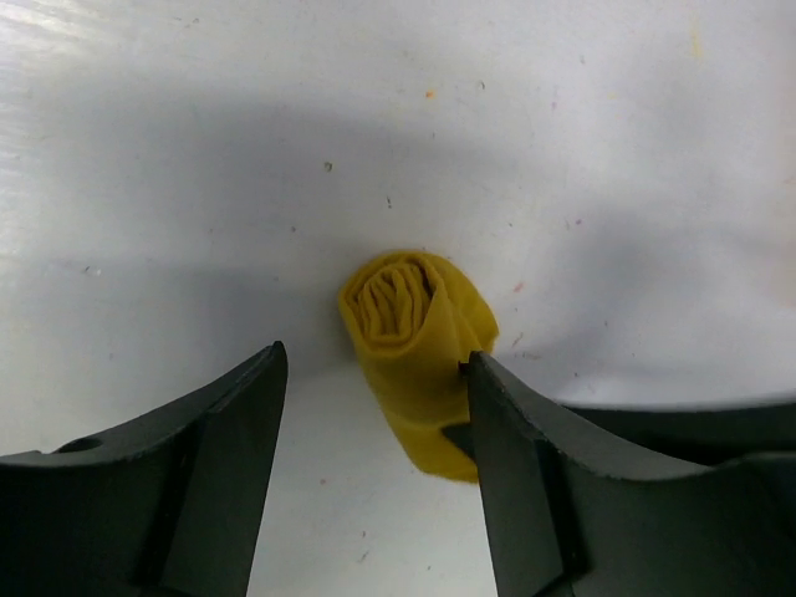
Compared with the fingertips, the mustard-yellow fabric sock @ (416,317) sits off to the side by 0.012 m right.
The mustard-yellow fabric sock @ (416,317) lies ahead of the gripper tips, along the gripper axis, by 0.017 m.
